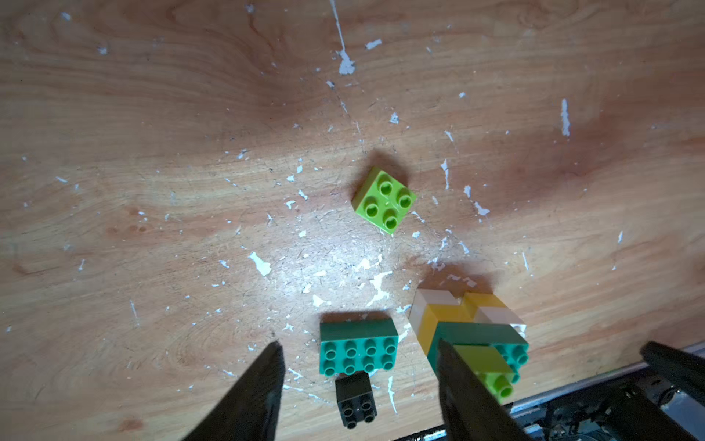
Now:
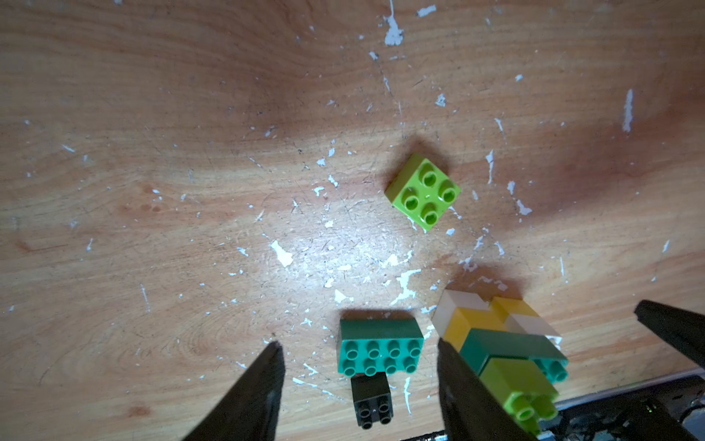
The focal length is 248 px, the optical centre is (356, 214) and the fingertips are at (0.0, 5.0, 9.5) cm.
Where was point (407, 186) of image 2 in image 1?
[367, 196]
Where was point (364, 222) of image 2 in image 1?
[335, 230]
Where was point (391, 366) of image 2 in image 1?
[369, 364]
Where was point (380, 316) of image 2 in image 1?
[358, 318]
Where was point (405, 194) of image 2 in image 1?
[366, 202]
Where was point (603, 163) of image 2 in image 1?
[549, 164]
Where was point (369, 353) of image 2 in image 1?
[347, 353]
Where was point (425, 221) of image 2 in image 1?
[386, 226]
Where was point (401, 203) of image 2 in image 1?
[363, 210]
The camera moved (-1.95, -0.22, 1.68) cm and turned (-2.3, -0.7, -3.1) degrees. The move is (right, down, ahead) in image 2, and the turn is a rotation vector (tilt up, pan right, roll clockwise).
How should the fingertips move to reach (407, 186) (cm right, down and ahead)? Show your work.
Same point in image 1: (367, 196)
Lens distortion: small
Without the rotation = (367, 196) rotated by (2.3, 0.7, 3.1) degrees = (371, 187)
Shift in x = 371 − 407 = -36 px
Pixels from centre = 371 − 356 = 15 px
Depth = (focal length × move right − pixels from centre × move ahead) ÷ shift = (248 × (-1.95) − 15 × 1.68) ÷ (-36) = (-483.6 − 25.2) ÷ (-36) = -508.8 ÷ (-36) = 14.1 cm
Right of the camera = (x − centre x) × depth ÷ focal length = (407 − 356) × 14.1 ÷ 248 = 2.9 cm
Down from the camera = (y − centre y) × depth ÷ focal length = (186 − 214) × 14.1 ÷ 248 = -1.6 cm
Offset = (right, down, depth) − fingertips = (2.9, -1.6, 14.1) − (0.0, 5.0, 9.5) = (2.9, -6.6, 4.6) cm
Between the fingers? no
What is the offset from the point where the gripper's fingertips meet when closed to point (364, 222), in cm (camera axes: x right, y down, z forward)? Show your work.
Same point in image 1: (335, 230)
Lens distortion: small
Without the rotation = (335, 230) rotated by (2.3, 0.7, 3.1) degrees = (338, 219)
Shift in x = 338 − 364 = -26 px
Pixels from centre = 338 − 356 = -18 px
Depth = (focal length × move right − pixels from centre × move ahead) ÷ shift = (248 × (-1.95) − (-18) × 1.68) ÷ (-26) = (-483.6 − (-30.24)) ÷ (-26) = -453.36 ÷ (-26) = 17.4 cm
Right of the camera = (x − centre x) × depth ÷ focal length = (364 − 356) × 17.4 ÷ 248 = 0.6 cm
Down from the camera = (y − centre y) × depth ÷ focal length = (222 − 214) × 17.4 ÷ 248 = 0.6 cm
Offset = (right, down, depth) − fingertips = (0.6, 0.6, 17.4) − (0.0, 5.0, 9.5) = (0.6, -4.4, 7.9) cm
Between the fingers? no
